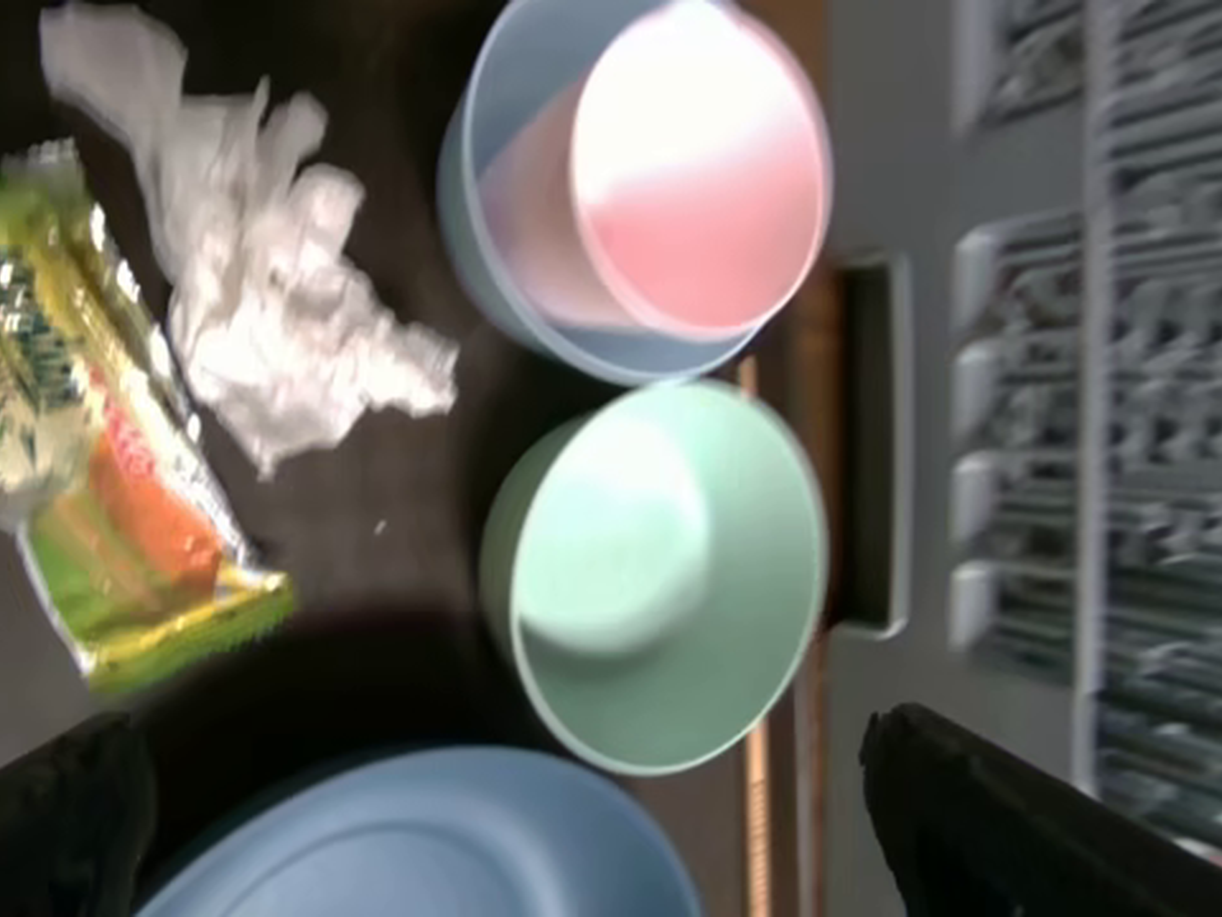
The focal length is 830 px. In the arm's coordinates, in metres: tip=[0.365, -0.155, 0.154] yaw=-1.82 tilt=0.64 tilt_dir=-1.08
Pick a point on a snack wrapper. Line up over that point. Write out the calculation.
Snack wrapper: at (64, 408)
Where the gripper would land: (234, 561)
Offset right in the image ~ -0.041 m
Offset up in the image ~ 0.041 m
Image right, in the arm's axes = (cos(yaw), sin(yaw)) = (cos(-1.82), sin(-1.82)) = (-0.247, -0.969)
Image up, in the arm's axes = (-sin(yaw), cos(yaw)) = (0.969, -0.247)
Move = offset right * image right + offset up * image up = -0.041 * (-0.247, -0.969) + 0.041 * (0.969, -0.247) = (0.050, 0.030) m
Goal = tip + move = (0.365, -0.155) + (0.050, 0.030) = (0.415, -0.125) m
Distance to move = sqrt(0.050**2 + 0.030**2) = 0.058 m
Lined up to begin with (within 0.02 m)? 0.058 >= 0.02, so no
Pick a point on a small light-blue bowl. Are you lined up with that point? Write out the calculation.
Small light-blue bowl: at (551, 36)
Where the gripper would land: (234, 561)
Offset right in the image ~ 0.073 m
Offset up in the image ~ 0.141 m
Image right, in the arm's axes = (cos(yaw), sin(yaw)) = (cos(-1.82), sin(-1.82)) = (-0.247, -0.969)
Image up, in the arm's axes = (-sin(yaw), cos(yaw)) = (0.969, -0.247)
Move = offset right * image right + offset up * image up = 0.073 * (-0.247, -0.969) + 0.141 * (0.969, -0.247) = (0.119, -0.106) m
Goal = tip + move = (0.365, -0.155) + (0.119, -0.106) = (0.484, -0.261) m
Distance to move = sqrt(0.119**2 + (-0.106)**2) = 0.159 m
Lined up (within 0.02 m)? 0.159 >= 0.02, so no
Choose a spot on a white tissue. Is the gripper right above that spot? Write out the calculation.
White tissue: at (296, 347)
Where the gripper would land: (234, 561)
Offset right in the image ~ 0.014 m
Offset up in the image ~ 0.058 m
Image right, in the arm's axes = (cos(yaw), sin(yaw)) = (cos(-1.82), sin(-1.82)) = (-0.247, -0.969)
Image up, in the arm's axes = (-sin(yaw), cos(yaw)) = (0.969, -0.247)
Move = offset right * image right + offset up * image up = 0.014 * (-0.247, -0.969) + 0.058 * (0.969, -0.247) = (0.053, -0.028) m
Goal = tip + move = (0.365, -0.155) + (0.053, -0.028) = (0.418, -0.183) m
Distance to move = sqrt(0.053**2 + (-0.028)**2) = 0.060 m
Lined up (within 0.02 m)? 0.060 >= 0.02, so no
